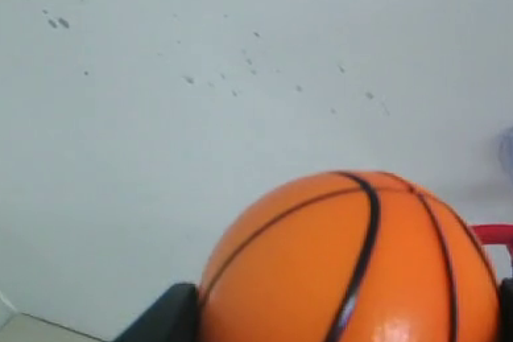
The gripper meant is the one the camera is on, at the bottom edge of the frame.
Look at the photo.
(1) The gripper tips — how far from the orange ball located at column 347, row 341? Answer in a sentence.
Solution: The distance separating the orange ball located at column 347, row 341 from the fingertips is 2.6 cm.
